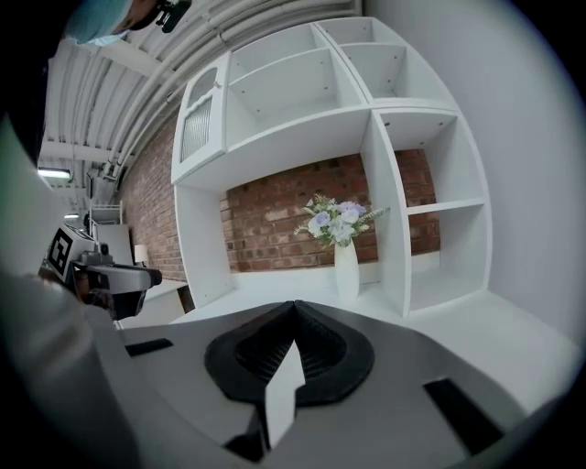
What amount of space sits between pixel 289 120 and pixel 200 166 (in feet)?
1.463

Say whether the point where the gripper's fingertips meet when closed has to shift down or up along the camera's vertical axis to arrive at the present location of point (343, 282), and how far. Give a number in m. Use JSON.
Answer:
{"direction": "down", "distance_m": 0.103}

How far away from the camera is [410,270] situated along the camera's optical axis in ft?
0.811

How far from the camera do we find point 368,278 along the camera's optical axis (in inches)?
19.30

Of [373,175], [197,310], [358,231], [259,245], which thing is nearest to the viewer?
[358,231]

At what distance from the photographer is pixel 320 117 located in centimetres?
27.4

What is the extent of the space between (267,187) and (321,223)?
43.4 cm

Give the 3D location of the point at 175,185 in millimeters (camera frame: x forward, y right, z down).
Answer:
(441, -485, -200)

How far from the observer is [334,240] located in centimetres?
37.3

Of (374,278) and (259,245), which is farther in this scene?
(259,245)

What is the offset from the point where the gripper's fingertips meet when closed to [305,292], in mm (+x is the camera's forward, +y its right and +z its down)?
(422, 51, 182)

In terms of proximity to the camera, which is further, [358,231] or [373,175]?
[373,175]

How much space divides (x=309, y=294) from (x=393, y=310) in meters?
0.294

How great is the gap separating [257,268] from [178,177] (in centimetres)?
56.6

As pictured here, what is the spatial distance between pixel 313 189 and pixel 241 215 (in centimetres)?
41.1

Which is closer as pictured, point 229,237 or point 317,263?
point 317,263

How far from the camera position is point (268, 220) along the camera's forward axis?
2.228 ft

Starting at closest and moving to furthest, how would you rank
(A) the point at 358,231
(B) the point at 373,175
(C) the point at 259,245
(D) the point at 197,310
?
(A) the point at 358,231 → (B) the point at 373,175 → (D) the point at 197,310 → (C) the point at 259,245

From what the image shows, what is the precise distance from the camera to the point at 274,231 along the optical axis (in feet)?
2.215

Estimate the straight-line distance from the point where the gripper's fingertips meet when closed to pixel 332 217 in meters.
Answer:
0.327

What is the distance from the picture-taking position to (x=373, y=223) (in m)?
0.541

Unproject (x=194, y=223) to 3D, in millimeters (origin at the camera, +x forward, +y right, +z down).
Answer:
(518, -430, -45)

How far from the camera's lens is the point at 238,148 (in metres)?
0.349

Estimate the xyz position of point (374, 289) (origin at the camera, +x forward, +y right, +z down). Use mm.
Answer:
(431, 287, 198)

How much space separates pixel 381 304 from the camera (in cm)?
34.0

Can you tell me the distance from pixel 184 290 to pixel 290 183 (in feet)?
3.919

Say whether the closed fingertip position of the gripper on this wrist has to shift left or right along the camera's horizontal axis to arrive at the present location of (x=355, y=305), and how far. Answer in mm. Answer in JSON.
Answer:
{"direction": "right", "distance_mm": 194}
